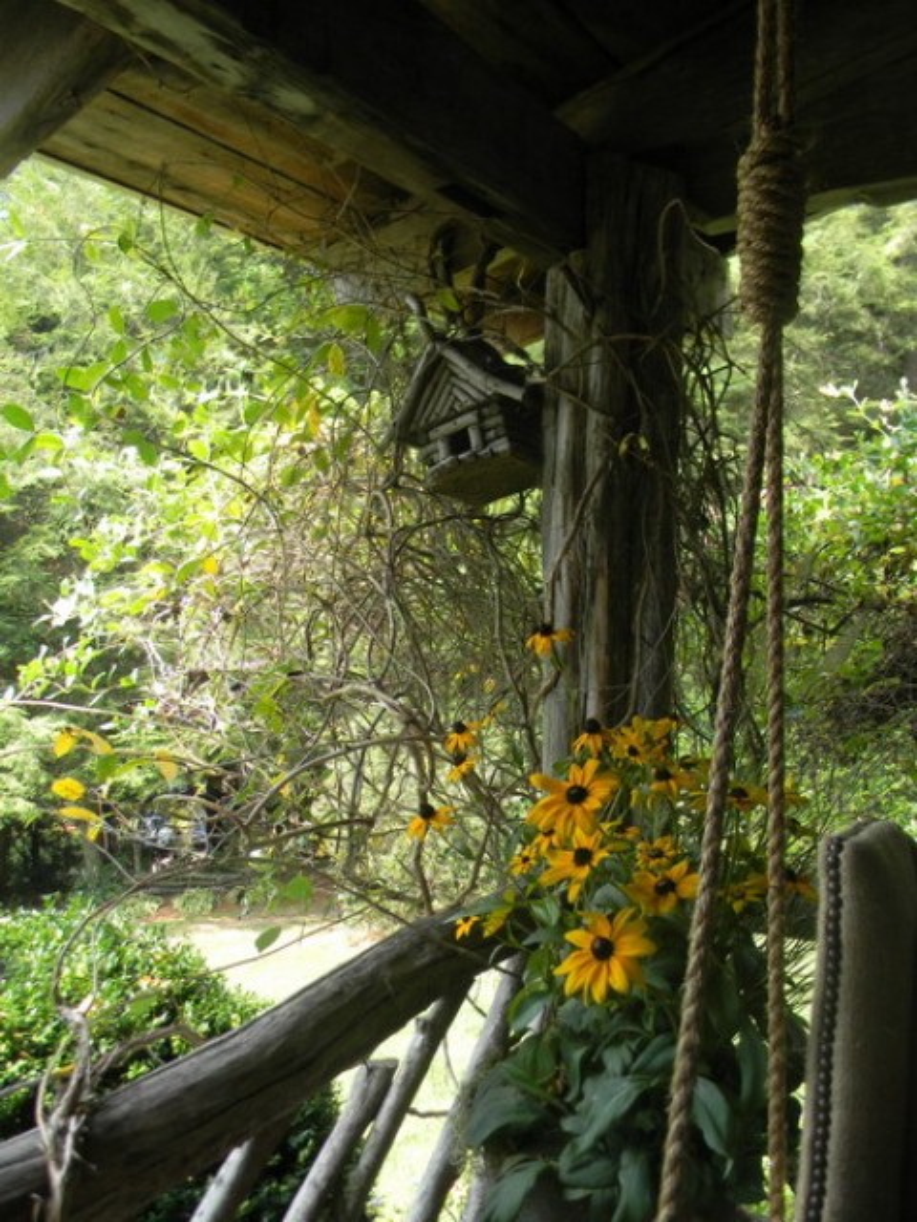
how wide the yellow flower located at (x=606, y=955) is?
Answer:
I'd estimate 0.08 m.
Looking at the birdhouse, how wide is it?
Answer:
Somewhere near 0.19 m.
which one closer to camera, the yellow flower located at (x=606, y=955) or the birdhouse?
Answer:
The yellow flower is the nearer one.
